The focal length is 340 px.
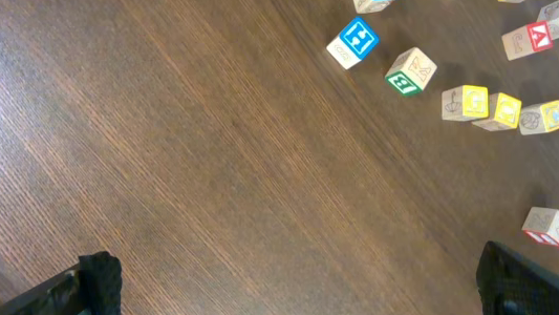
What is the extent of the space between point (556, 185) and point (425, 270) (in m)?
0.202

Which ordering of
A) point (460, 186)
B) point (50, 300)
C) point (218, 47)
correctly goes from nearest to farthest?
point (50, 300), point (218, 47), point (460, 186)

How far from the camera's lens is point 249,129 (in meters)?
0.305

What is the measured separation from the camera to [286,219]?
310mm

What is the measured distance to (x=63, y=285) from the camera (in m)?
0.074

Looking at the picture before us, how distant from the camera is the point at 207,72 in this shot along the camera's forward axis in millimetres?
298

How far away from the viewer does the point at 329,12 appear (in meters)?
0.328

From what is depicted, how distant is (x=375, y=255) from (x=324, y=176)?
9.3cm

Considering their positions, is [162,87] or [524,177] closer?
[162,87]

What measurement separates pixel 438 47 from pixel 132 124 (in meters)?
0.315

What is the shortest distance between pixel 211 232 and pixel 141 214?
0.059 meters

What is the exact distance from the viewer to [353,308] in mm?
323

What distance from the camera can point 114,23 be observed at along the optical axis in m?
0.281

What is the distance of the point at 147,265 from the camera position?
0.281 m

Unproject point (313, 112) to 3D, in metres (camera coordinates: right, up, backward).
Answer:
(0.032, 0.042, -0.320)

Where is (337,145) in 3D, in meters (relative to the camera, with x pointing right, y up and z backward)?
(0.055, 0.012, -0.325)

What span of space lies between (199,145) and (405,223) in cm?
21.3

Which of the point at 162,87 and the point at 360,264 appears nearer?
the point at 162,87

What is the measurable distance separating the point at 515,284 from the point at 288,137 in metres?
0.246

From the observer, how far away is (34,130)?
265mm

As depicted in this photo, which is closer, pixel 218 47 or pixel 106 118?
pixel 106 118

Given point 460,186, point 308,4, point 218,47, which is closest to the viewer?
point 218,47

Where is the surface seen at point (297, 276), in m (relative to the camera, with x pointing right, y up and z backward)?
(0.016, -0.108, -0.311)
